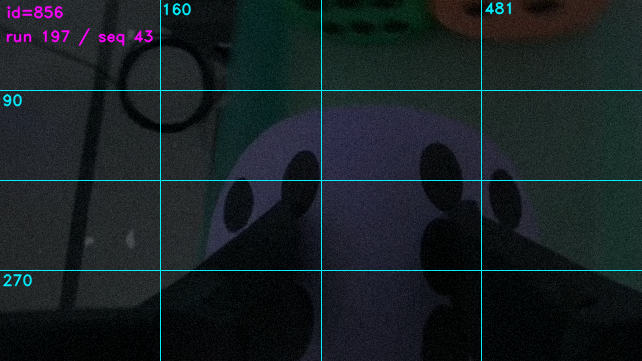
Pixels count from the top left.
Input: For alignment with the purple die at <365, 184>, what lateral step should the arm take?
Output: Left 0.2 centimeters
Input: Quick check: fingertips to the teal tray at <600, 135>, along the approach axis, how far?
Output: 10.5 centimeters
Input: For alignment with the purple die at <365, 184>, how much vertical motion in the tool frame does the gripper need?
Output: Up 1.2 centimeters
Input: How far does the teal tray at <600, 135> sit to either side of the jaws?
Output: Right 12.0 centimeters
